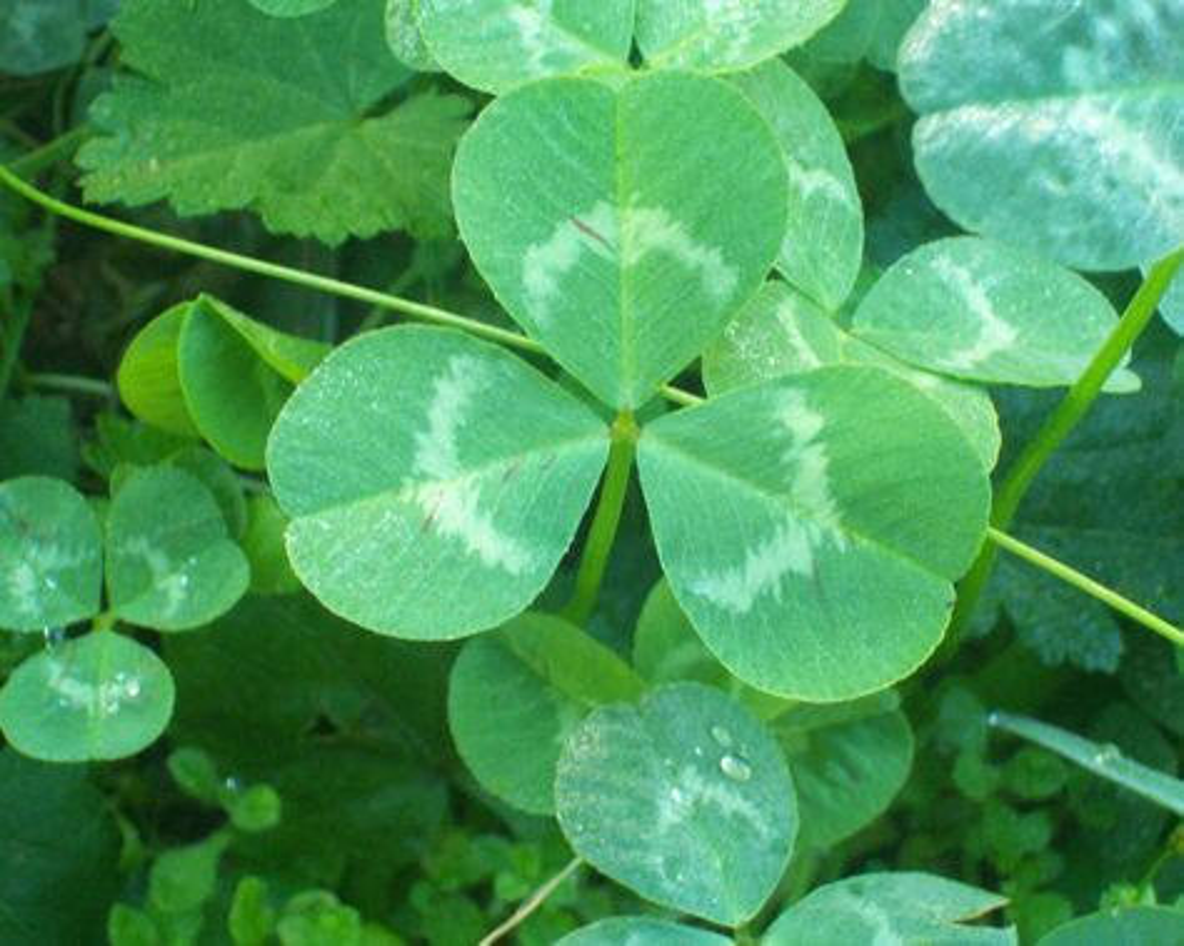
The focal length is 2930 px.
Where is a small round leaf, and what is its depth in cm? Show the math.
Position in the image: (680, 802)
Edge pixels: (578, 727), (780, 874)
Size in pixels = sqrt((780 - 578)^2 + (874 - 727)^2) = 250 px
True size ≈ 1.5 cm
Depth = focal length * true size / size in pixels = 2930 * 1.5 / 250 = 17.6 cm
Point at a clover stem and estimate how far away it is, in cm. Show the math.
Position in the image: (605, 520)
Edge pixels: (578, 622), (630, 415)
Size in pixels = sqrt((630 - 578)^2 + (622 - 415)^2) = 213 px
True size ≈ 1.3 cm
Depth = focal length * true size / size in pixels = 2930 * 1.3 / 213 = 17.9 cm
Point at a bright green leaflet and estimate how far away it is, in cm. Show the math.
Position in the image: (815, 527)
Edge pixels: (645, 430), (952, 602)
Size in pixels = sqrt((952 - 645)^2 + (602 - 430)^2) = 352 px
True size ≈ 2.0 cm
Depth = focal length * true size / size in pixels = 2930 * 2.0 / 352 = 16.6 cm
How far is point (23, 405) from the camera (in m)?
0.224
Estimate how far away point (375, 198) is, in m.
0.219
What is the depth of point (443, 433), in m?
0.170
